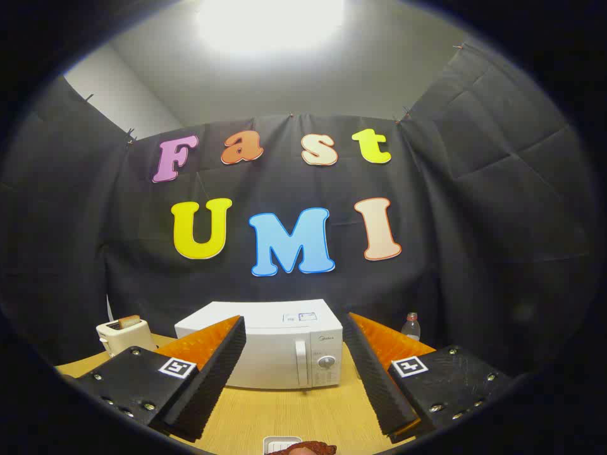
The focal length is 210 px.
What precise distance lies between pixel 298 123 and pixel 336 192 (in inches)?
20.51

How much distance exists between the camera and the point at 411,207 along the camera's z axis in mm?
837

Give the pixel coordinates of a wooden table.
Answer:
[291, 417]

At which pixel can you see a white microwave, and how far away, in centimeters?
(265, 347), 36.7 centimeters

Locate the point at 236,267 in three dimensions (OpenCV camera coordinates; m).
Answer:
(-0.285, 0.194, 0.831)

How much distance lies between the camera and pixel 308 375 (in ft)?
1.190

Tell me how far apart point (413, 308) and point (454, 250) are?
0.322 meters

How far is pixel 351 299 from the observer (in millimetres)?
770

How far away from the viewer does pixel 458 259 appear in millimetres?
629

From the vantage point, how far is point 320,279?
2.684 ft

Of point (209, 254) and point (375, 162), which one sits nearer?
point (209, 254)

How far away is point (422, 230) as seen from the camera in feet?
2.631

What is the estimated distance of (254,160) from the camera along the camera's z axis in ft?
3.117

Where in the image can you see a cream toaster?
(123,335)

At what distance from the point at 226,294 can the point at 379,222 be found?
740mm

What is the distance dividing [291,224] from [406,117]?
38.99 inches

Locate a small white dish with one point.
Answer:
(277, 444)

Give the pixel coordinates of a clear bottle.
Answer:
(410, 327)

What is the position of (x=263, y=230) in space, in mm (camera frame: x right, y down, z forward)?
(-170, 13, 866)

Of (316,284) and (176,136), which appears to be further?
(176,136)

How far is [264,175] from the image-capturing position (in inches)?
36.63
